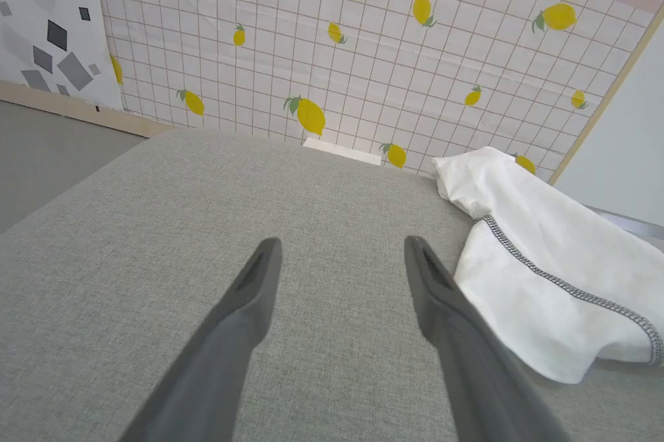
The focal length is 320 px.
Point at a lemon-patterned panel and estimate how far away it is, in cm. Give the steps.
Location: (371, 65)
Endpoints: (121, 90), (608, 90)
Span in the image = 608 − 121 = 487 px
True span ≈ 130.6 cm
Depth = focal length × true span / span in the image = 320 × 130.6 / 487 = 85.8 cm
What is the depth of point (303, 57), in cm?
81.5
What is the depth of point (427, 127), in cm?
86.4
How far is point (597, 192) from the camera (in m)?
1.074
